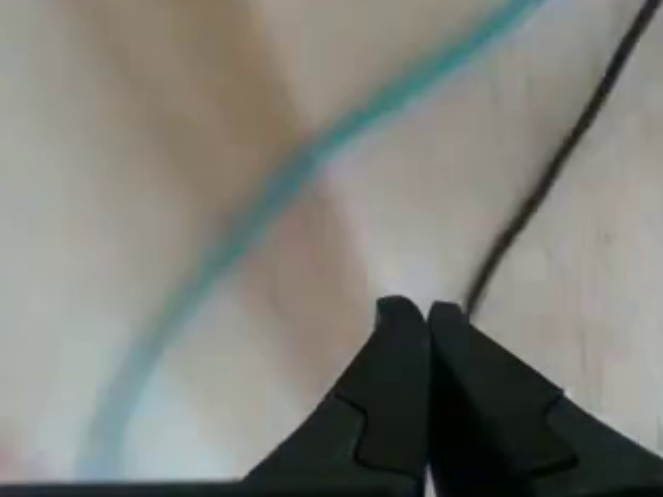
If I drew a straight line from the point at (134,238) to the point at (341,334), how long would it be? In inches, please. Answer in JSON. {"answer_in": 1.7}
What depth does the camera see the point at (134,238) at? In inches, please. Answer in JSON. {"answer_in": 5.0}
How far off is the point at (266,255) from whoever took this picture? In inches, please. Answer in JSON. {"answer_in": 5.1}
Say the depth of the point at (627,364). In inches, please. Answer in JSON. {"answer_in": 5.5}
